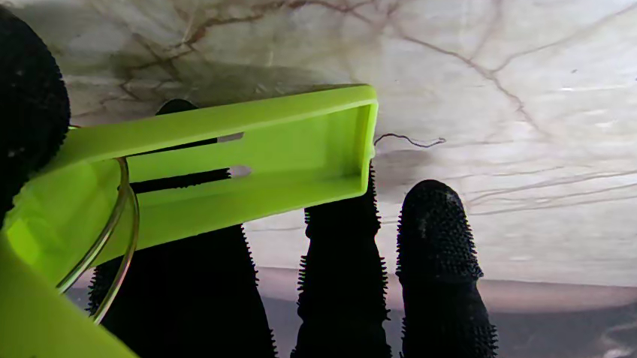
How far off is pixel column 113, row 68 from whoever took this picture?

8.4 centimeters.

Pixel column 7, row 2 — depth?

6.5 centimeters.

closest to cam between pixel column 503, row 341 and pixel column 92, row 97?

Pixel column 92, row 97.

